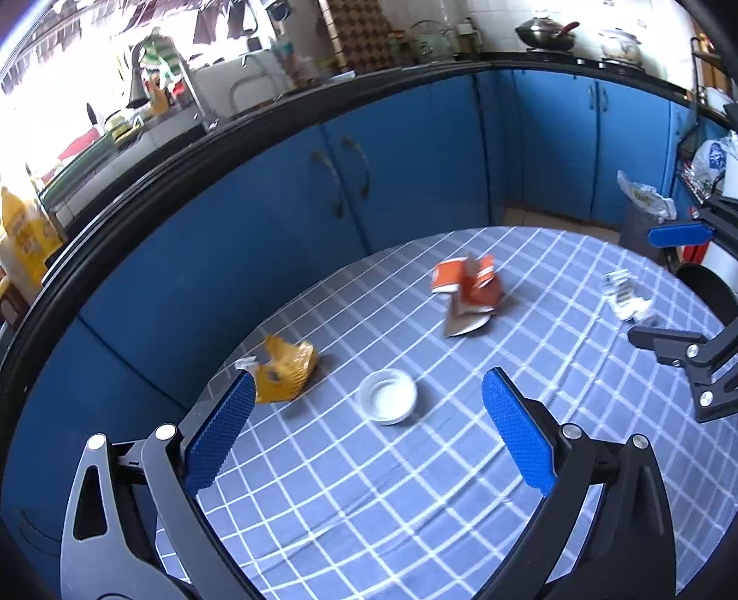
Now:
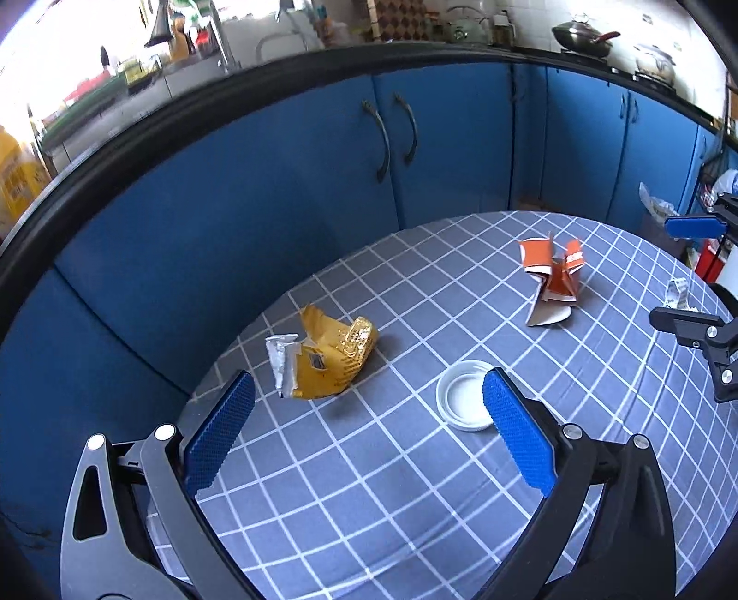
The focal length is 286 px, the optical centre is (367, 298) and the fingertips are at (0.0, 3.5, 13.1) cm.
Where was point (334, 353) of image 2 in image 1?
[287, 369]
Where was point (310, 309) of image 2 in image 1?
[271, 338]
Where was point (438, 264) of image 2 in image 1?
[376, 290]
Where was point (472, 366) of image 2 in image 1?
[388, 374]
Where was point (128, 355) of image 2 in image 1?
[137, 379]
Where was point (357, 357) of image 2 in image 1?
[303, 372]
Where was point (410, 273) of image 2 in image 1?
[351, 301]
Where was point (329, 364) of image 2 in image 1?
[283, 378]
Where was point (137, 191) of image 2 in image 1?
[140, 253]
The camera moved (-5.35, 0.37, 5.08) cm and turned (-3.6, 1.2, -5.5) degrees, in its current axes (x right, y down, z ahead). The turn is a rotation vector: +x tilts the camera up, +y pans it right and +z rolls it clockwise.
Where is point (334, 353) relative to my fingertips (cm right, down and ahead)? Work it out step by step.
Match in image 1: (287, 369)
Lens distortion: too large to triangulate
Depth by eye ≈ 16.8 cm
Right of the camera = (x − centre x) × depth ÷ focal length = (334 − 367) × 16.8 ÷ 286 = -1.9 cm
Down from the camera = (y − centre y) × depth ÷ focal length = (353 − 298) × 16.8 ÷ 286 = 3.2 cm
Offset = (right, down, depth) − fingertips = (-1.9, 3.2, 16.8) − (0.0, 3.5, 13.1) = (-1.9, -0.3, 3.7) cm
Between the fingers? no
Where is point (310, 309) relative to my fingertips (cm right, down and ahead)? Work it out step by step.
Match in image 1: (271, 338)
Lens distortion: too large to triangulate
Depth by eye ≈ 19.5 cm
Right of the camera = (x − centre x) × depth ÷ focal length = (310 − 367) × 19.5 ÷ 286 = -3.9 cm
Down from the camera = (y − centre y) × depth ÷ focal length = (309 − 298) × 19.5 ÷ 286 = 0.8 cm
Offset = (right, down, depth) − fingertips = (-3.9, 0.8, 19.5) − (0.0, 3.5, 13.1) = (-3.9, -2.7, 6.4) cm
Between the fingers? no
